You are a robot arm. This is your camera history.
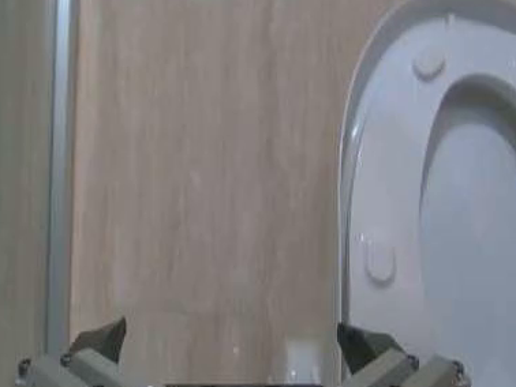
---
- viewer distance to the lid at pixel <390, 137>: 55.7 cm
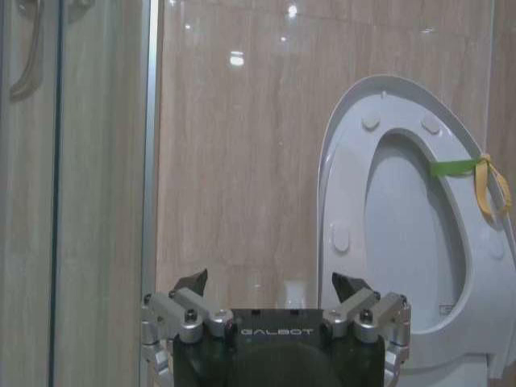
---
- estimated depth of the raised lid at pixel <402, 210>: 56.6 cm
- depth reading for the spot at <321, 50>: 83.8 cm
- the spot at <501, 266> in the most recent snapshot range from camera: 47.9 cm
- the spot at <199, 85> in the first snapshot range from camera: 82.6 cm
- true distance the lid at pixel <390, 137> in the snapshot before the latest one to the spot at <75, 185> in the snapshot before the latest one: 54.8 cm
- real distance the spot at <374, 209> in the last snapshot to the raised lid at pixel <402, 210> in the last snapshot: 6.5 cm
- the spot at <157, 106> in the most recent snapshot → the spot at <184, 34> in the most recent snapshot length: 18.9 cm
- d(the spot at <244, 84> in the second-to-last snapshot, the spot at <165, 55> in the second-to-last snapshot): 15.4 cm
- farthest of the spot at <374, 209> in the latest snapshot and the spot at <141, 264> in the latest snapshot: the spot at <141, 264> in the latest snapshot
